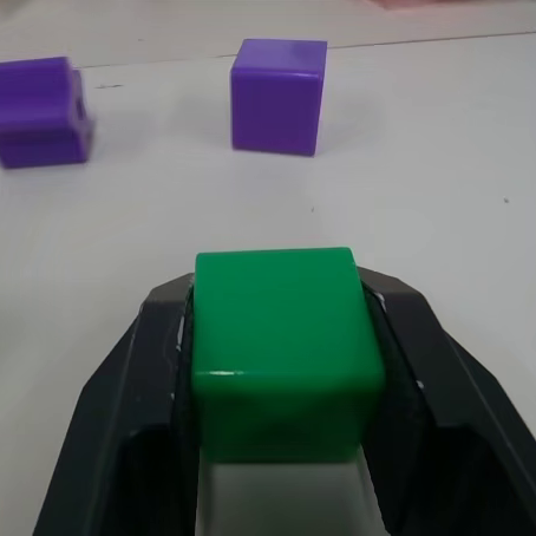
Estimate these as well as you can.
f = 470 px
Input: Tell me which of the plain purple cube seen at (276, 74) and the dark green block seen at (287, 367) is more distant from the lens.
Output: The plain purple cube.
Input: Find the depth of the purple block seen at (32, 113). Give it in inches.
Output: 6.0 in.
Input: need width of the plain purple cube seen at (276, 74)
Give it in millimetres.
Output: 29 mm.
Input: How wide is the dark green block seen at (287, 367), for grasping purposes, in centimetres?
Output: 2.8 cm.
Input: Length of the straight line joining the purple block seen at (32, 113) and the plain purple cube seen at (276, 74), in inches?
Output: 3.2 in.
